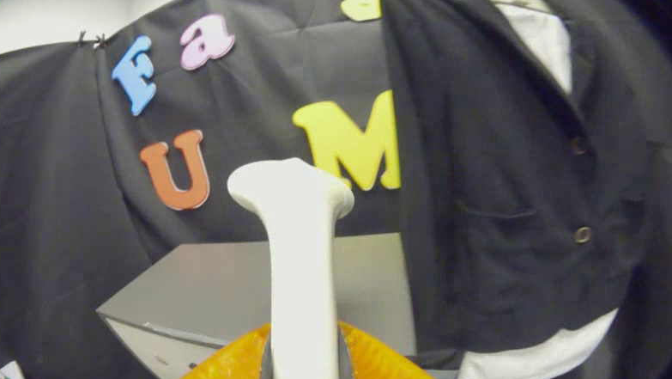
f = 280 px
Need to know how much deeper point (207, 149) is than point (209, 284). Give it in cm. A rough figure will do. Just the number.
42

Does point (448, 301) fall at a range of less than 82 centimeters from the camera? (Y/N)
Y.

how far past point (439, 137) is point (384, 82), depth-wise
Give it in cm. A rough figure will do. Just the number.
40

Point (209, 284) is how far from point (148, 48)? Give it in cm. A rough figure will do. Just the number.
103

